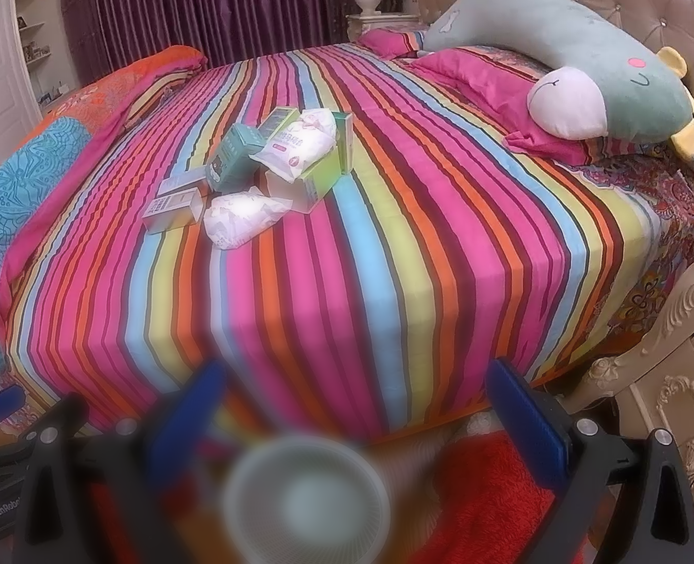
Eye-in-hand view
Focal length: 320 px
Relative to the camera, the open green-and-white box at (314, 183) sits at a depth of 35.6 cm.
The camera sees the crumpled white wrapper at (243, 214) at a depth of 32.9 cm.
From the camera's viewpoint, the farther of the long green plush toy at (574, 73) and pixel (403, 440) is pixel (403, 440).
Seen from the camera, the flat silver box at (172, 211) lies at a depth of 35.9 cm.
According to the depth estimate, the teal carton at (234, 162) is 36.4 cm from the camera.
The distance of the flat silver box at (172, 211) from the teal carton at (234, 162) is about 10.2 cm.
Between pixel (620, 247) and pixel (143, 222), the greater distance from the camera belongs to pixel (143, 222).
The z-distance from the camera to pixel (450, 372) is 37.6 cm.
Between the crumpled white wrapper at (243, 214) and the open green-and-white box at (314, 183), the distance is 9.0 cm.
